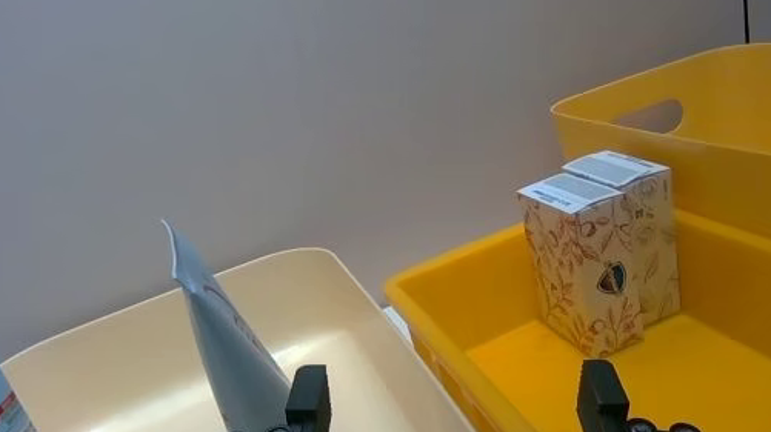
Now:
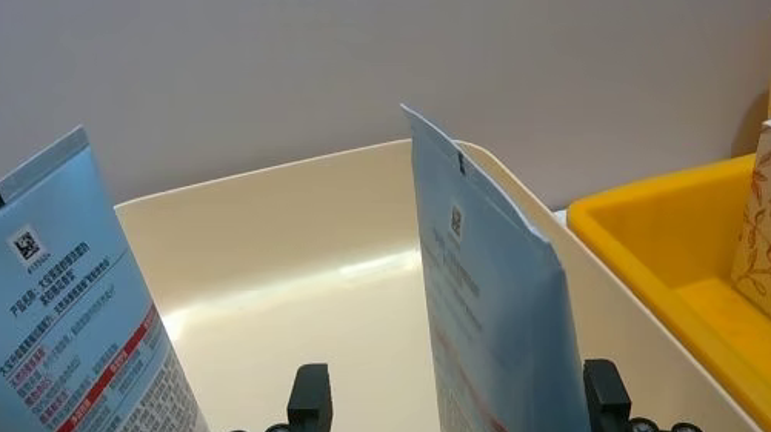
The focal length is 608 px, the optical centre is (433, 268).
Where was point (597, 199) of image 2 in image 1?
[406, 273]
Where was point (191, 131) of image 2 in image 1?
[91, 278]
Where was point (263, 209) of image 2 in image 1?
[160, 332]
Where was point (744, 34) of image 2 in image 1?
[540, 126]
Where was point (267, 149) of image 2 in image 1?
[157, 283]
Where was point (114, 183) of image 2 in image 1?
[32, 331]
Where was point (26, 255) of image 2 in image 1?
out of view
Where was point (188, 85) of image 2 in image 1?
[84, 242]
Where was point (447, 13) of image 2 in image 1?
[285, 153]
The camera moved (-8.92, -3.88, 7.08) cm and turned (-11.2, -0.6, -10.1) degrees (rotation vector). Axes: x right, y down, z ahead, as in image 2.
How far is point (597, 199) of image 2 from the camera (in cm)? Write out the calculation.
In image 1: (406, 273)
Lens distortion: small
Without the rotation = (406, 273) rotated by (11.2, 0.6, 10.1) degrees = (422, 149)
Disparity in x = 422 - 597 = -175 px
Pixels from centre = 422 - 433 = -11 px
Depth = (focal length · move right - pixels from centre · move ahead) / disparity = (608 · (-8.92) - (-11) · 7.08) / (-175) = (-5423.36 - (-77.88)) / (-175) = -5345.48 / (-175) = 30.5 cm
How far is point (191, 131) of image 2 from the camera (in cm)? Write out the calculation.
In image 1: (91, 278)
Lens distortion: small
Without the rotation = (91, 278) rotated by (11.2, 0.6, 10.1) degrees = (105, 97)
Disparity in x = 105 - 191 = -86 px
Pixels from centre = 105 - 433 = -328 px
Depth = (focal length · move right - pixels from centre · move ahead) / disparity = (608 · (-8.92) - (-328) · 7.08) / (-86) = (-5423.36 - (-2322.24)) / (-86) = -3101.12 / (-86) = 36.1 cm
